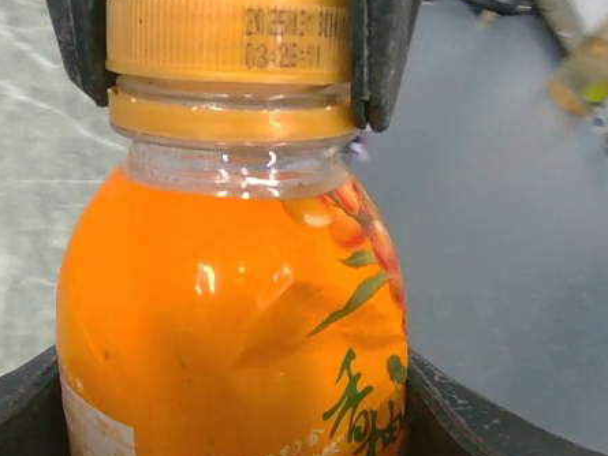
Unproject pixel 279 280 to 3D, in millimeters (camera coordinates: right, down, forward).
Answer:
(-4, 7, 83)

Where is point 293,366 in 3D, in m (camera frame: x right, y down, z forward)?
(-0.002, 0.020, 0.085)

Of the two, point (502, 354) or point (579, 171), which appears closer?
point (502, 354)

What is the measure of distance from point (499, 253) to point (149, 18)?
1.873 ft

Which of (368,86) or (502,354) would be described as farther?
(502,354)

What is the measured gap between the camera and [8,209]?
0.439 metres

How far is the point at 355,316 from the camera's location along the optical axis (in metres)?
0.092

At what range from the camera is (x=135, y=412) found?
83 millimetres

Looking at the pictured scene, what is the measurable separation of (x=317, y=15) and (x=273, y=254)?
0.106 ft

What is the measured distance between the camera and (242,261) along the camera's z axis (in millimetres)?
82

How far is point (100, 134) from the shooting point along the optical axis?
50.6 cm

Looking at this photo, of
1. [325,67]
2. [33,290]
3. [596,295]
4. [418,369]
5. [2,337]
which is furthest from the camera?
[596,295]

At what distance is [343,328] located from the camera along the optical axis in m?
0.090

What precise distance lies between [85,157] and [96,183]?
27mm

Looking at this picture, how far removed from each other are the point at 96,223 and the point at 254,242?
2.7 cm

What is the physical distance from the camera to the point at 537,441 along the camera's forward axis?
8.3 cm

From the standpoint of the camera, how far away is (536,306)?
58.6 centimetres

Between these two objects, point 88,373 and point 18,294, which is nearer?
point 88,373

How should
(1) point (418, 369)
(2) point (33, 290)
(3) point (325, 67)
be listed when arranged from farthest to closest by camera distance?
(2) point (33, 290)
(1) point (418, 369)
(3) point (325, 67)

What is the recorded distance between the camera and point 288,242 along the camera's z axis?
0.085 metres

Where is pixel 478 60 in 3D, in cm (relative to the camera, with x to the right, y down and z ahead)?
(21.8, -20.8, 77.0)

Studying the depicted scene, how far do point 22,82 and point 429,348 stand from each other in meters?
0.421

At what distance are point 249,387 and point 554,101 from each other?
0.796m
